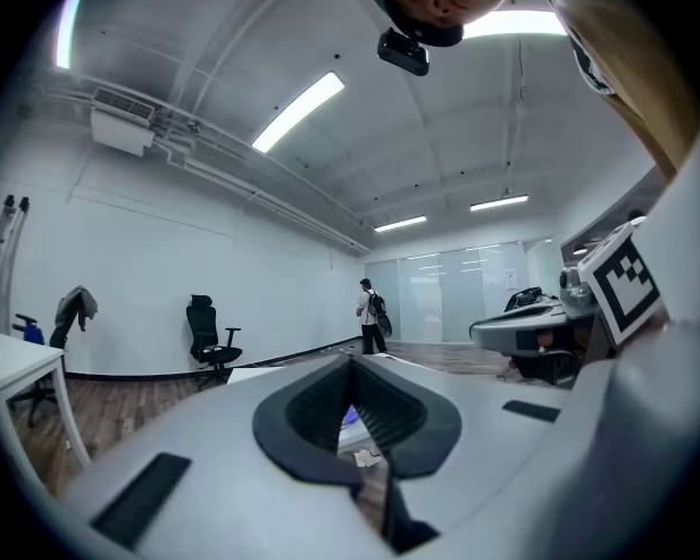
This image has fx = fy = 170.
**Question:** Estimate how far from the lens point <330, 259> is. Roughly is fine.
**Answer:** 433 cm

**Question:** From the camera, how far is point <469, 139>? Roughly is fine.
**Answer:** 212 cm

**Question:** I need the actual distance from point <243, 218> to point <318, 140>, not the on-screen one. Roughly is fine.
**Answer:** 180 cm

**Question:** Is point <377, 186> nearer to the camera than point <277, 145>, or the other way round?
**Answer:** point <277, 145>

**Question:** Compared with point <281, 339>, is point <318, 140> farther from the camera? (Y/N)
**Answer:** N

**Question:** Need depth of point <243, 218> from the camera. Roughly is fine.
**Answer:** 249 cm

